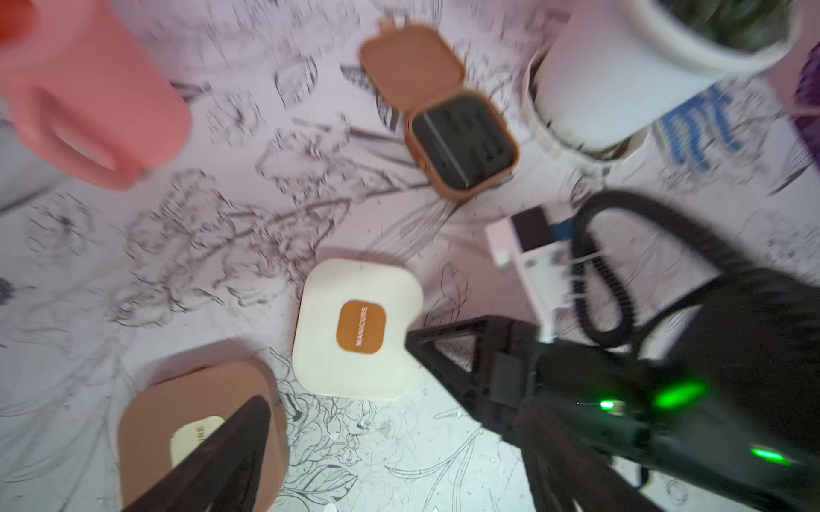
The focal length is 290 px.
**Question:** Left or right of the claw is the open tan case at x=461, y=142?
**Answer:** Going by the photo, right.

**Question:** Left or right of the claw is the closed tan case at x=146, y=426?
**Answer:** Going by the photo, left.

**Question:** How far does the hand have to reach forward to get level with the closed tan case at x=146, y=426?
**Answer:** Around 0.070 metres forward.

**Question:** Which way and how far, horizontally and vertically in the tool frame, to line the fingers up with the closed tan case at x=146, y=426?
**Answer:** Shift 0.181 metres left and 0.112 metres down.

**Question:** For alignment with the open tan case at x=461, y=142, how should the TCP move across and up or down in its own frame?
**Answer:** Move the gripper 0.072 metres right and 0.046 metres up.

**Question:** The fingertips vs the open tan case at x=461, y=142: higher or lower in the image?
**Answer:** In the image, the fingertips appear lower than the open tan case at x=461, y=142.

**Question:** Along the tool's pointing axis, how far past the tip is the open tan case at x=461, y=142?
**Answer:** 0.271 metres along the approach axis.

